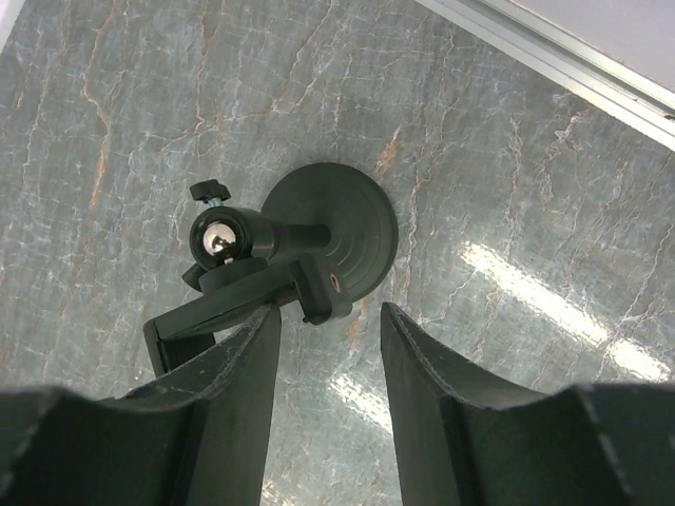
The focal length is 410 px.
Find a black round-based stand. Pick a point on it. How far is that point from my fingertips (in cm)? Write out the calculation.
Where the fingertips would meet: pixel (330, 311), depth ≈ 14.9 cm
Black round-based stand: pixel (333, 195), depth ≈ 31.3 cm
Ahead = object depth − fingertip depth = 31.3 − 14.9 = 16.4 cm
Right of the fingertips ≈ 0.1 cm
Down from the fingertips ≈ -6.5 cm
Distance = √(ahead² + right² + down²) = √(16.4² + 0.1² + (-6.5)²) = 17.6 cm
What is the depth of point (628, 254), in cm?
28.5
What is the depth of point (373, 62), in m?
0.32
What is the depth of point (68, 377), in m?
0.40
